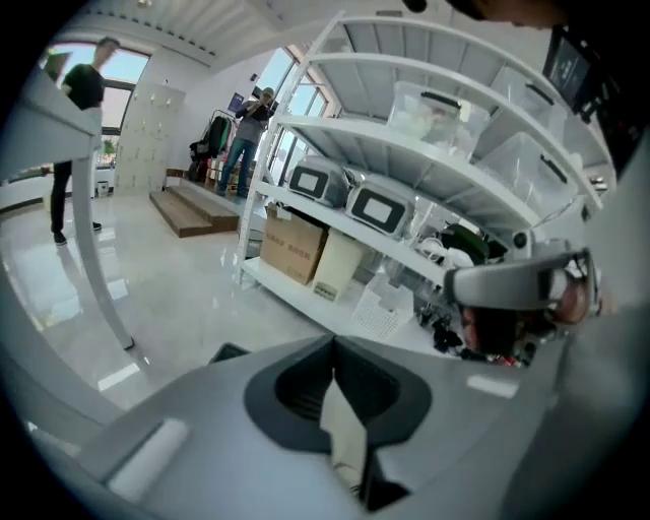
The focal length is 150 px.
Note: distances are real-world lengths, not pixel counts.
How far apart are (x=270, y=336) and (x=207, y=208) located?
5.273 ft

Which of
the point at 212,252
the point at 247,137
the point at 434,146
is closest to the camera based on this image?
the point at 434,146

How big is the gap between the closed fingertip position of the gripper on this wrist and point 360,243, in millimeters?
617

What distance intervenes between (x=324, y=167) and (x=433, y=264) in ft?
2.291

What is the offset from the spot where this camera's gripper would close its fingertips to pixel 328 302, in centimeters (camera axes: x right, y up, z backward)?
(-1.2, -18.6, -73.2)

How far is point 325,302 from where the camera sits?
833 mm

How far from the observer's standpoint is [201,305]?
685mm

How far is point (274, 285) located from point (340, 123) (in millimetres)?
841

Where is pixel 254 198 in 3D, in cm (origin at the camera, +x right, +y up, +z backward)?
(-40.2, 32.9, -74.5)

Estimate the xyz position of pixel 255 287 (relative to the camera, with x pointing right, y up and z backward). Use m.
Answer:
(-0.509, -0.196, -0.990)

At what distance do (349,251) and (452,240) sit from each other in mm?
539

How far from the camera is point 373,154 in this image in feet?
2.399

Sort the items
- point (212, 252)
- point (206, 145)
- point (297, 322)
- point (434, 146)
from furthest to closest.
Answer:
point (206, 145), point (212, 252), point (297, 322), point (434, 146)

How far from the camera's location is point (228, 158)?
5.438 ft

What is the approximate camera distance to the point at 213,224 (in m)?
1.349

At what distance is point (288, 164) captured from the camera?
16.461 ft

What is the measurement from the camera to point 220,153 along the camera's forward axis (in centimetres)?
234.8

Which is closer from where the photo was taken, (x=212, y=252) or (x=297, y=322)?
(x=297, y=322)

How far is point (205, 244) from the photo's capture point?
117.8 cm

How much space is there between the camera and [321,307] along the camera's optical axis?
2.575 feet

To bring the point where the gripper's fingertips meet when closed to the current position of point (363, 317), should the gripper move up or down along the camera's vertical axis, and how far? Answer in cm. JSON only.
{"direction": "down", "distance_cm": 23.7}

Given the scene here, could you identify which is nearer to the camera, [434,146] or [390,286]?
[434,146]

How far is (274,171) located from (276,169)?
10.8 cm

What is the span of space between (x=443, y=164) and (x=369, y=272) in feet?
3.087

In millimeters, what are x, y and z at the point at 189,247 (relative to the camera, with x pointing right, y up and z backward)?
(-1185, 105, -1035)

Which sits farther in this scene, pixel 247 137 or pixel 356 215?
pixel 247 137

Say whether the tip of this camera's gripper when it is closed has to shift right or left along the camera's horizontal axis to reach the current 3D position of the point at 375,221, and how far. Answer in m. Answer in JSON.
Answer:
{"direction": "right", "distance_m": 0.211}
